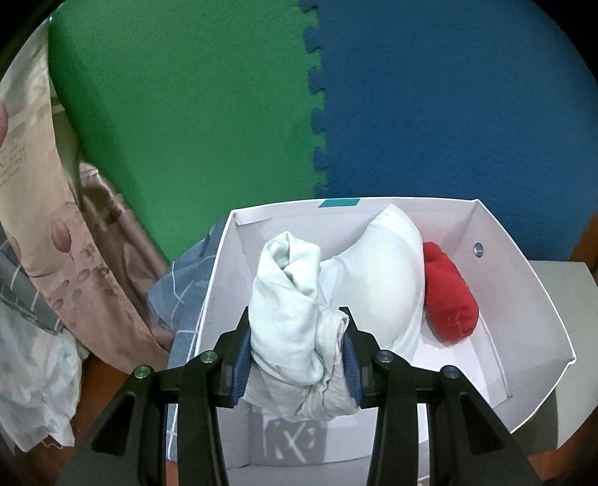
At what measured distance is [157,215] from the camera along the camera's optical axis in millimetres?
513

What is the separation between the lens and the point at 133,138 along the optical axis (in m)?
0.378

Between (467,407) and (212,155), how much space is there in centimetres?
49.0

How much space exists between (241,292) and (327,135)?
299mm

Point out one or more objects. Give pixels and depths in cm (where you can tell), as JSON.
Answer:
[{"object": "red rolled garment", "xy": [449, 299], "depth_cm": 19.4}, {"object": "white bra cup", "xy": [381, 276], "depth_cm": 19.2}, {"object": "rolled pale mint-white garment", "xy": [291, 299], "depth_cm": 9.4}, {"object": "white shoe box", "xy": [538, 295]}]

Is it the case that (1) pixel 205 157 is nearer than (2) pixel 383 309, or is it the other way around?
(2) pixel 383 309

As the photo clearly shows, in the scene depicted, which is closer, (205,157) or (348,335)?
(348,335)

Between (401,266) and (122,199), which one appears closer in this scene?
(401,266)

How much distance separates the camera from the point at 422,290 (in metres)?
0.218

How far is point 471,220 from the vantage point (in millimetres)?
234

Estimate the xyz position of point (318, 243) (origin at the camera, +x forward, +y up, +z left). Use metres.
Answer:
(0.249, 0.011, -0.023)

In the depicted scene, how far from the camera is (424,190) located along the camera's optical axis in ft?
1.277

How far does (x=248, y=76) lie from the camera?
29.2cm

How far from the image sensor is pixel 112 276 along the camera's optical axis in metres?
0.421

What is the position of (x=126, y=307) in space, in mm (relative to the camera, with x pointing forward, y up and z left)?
(456, -136, 437)

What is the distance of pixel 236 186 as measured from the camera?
1.473ft

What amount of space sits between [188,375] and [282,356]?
0.040 m

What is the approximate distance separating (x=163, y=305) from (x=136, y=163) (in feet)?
1.136
